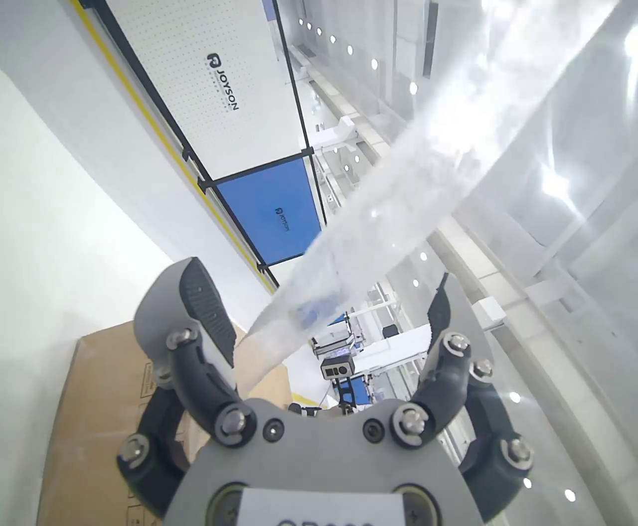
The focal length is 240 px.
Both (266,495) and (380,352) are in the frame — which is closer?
(266,495)

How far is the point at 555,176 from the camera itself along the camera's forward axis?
357.4cm

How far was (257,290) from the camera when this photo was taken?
123.06 inches

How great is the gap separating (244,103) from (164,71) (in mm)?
585

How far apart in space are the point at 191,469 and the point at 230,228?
2.921 m

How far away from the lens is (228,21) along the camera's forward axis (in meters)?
1.498

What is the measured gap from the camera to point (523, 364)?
467.8 centimetres

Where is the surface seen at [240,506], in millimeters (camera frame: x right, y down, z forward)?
(-17, 50, 46)

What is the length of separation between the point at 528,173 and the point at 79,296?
5573mm

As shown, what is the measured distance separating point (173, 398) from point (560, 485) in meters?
7.402

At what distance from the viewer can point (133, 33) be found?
1415 millimetres

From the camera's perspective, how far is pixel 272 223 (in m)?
2.944

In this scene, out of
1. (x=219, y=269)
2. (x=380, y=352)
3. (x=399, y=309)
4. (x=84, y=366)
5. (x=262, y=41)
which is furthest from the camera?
(x=399, y=309)

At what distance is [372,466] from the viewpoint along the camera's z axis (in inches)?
2.08

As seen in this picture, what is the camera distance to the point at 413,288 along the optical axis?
701.9 cm

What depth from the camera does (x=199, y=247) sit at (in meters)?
1.946

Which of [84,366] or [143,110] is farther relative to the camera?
[143,110]

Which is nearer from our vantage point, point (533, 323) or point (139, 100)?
point (139, 100)

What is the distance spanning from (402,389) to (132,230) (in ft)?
24.928

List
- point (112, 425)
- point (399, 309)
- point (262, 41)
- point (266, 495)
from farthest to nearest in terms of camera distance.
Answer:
point (399, 309), point (262, 41), point (112, 425), point (266, 495)

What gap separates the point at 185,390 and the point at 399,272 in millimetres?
7668

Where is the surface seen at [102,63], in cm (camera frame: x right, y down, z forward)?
(-138.4, -124.2, 133.1)

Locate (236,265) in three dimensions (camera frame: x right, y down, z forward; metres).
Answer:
(-0.992, 0.028, 2.649)
